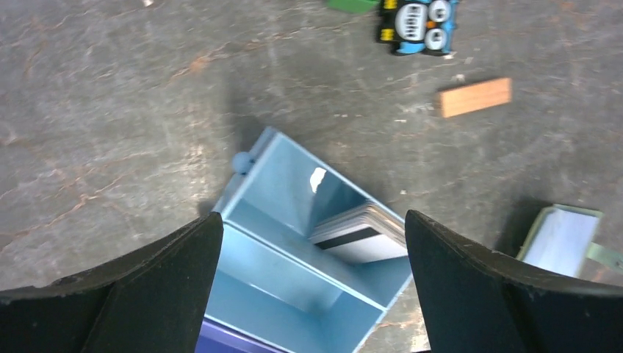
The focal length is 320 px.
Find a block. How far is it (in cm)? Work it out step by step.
Location: (474, 97)
Edge pixels: (473, 84), (479, 109)
Size in pixels = √((479 − 473)² + (109 − 84)²) = 26 px
Physical size ≈ 2.5 cm
Depth = focal length × physical size / size in pixels = 320 × 2.5 / 26 = 30.8 cm
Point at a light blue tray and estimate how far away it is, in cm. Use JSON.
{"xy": [303, 301], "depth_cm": 33.8}
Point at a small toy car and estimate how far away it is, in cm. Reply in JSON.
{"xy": [418, 25], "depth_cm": 27.4}
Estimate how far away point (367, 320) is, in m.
0.29
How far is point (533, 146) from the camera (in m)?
0.35
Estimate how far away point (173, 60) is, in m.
0.26
